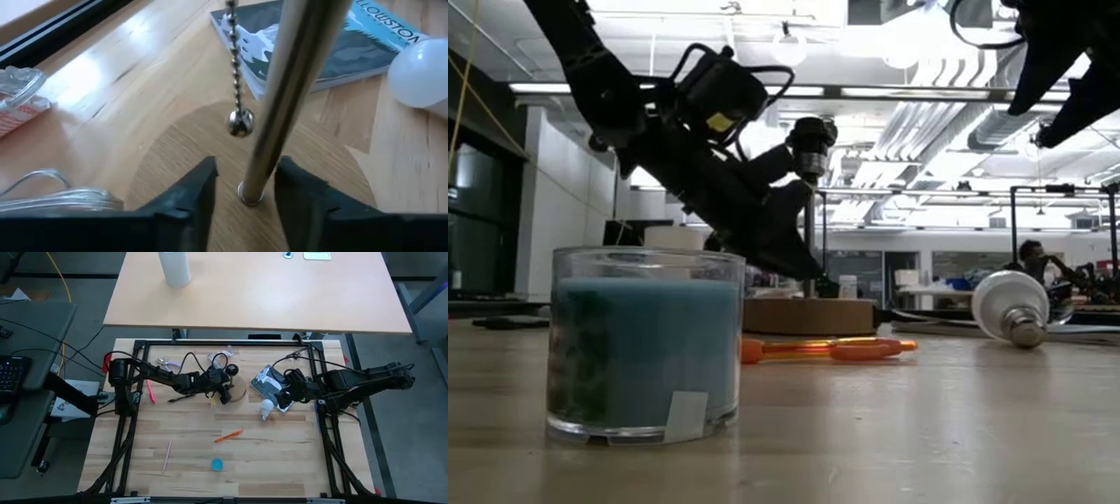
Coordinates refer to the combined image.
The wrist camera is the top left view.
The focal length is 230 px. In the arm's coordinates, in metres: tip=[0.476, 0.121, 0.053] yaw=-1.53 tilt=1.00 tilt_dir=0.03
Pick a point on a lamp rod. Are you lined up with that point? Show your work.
Lamp rod: at (281, 98)
Where the gripper would land, going straight down: (246, 167)
Offset right in the image ≈ 0.006 m
Offset up in the image ≈ -0.006 m, ignoring height (the point only appears above the landing spot because of the viewpoint)
Image right, in the arm's axes = (cos(yaw), sin(yaw)) = (cos(-1.53), sin(-1.53)) = (0.041, -0.999)
Image up, in the arm's axes = (-sin(yaw), cos(yaw)) = (0.999, 0.041)
Move = offset right × image right + offset up × image up = 0.006 × (0.041, -0.999) + (-0.006) × (0.999, 0.041) = (-0.006, -0.006) m
New position = tip + move = (0.476, 0.121) + (-0.006, -0.006) = (0.470, 0.115) m
Length of the move = √((-0.006)² + (-0.006)²) = 0.008 m
Lined up (within 0.02 m)? 0.008 < 0.02, so yes
